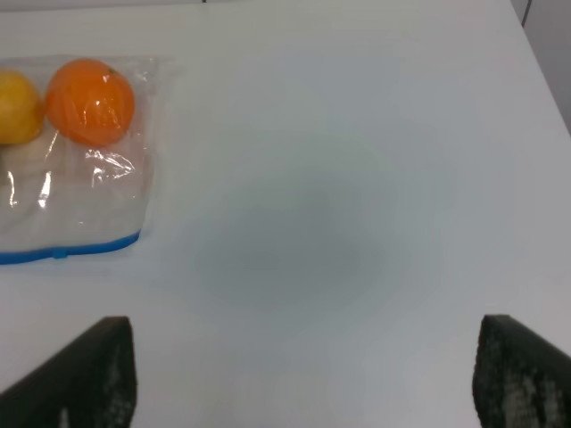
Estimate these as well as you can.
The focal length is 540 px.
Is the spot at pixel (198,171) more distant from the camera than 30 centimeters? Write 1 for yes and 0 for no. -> 1
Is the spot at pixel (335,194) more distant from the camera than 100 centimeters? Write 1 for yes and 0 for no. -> 0
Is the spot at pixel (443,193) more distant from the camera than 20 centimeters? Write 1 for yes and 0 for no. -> 1
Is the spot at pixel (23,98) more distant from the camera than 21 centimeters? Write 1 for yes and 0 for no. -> 1
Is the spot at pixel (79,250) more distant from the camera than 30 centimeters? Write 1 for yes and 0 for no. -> 1
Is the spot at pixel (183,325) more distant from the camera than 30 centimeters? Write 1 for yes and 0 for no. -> 1
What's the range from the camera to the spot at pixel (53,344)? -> 39.6 centimeters
